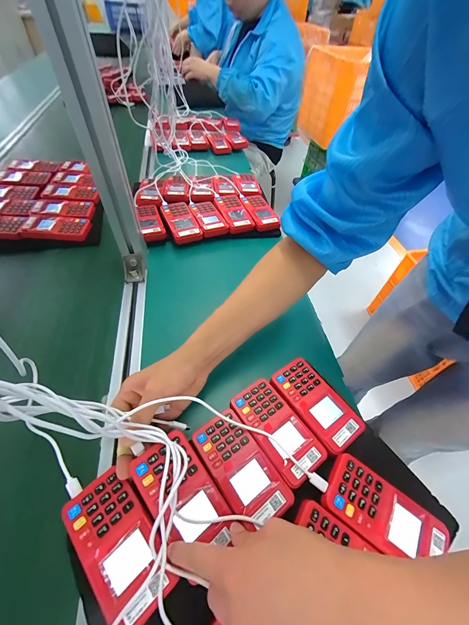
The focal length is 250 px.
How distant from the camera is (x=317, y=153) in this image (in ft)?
5.579

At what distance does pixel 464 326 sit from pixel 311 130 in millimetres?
1571

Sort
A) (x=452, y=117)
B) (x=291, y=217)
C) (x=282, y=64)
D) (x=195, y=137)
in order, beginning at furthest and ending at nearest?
1. (x=282, y=64)
2. (x=195, y=137)
3. (x=291, y=217)
4. (x=452, y=117)

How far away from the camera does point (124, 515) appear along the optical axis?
0.819ft

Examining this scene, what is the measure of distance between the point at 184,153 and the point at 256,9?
65.8cm

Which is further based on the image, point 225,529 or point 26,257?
point 26,257

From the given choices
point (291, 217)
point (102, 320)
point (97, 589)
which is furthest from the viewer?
point (102, 320)

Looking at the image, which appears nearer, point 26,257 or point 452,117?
point 452,117

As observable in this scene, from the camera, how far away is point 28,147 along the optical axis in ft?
2.790

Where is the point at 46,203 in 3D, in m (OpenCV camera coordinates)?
(-0.411, -0.238, 0.557)

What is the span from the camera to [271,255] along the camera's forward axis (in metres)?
0.363

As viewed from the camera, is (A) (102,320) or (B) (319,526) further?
(A) (102,320)

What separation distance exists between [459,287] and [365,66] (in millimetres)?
1375

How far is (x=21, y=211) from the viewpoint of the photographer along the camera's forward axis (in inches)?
20.87

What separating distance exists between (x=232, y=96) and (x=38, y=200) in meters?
0.805

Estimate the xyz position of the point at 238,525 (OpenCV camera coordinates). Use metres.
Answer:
(0.004, 0.206, 0.245)

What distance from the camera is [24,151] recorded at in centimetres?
86.1

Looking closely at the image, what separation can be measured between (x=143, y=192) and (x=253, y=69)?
0.788 metres

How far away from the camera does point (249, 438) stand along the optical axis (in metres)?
0.304

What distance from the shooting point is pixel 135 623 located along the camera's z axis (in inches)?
8.10

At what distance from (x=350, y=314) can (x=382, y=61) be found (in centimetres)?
142.3

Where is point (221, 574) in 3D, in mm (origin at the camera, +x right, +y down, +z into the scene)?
(-9, 186, 181)

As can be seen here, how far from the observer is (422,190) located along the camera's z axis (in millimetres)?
255
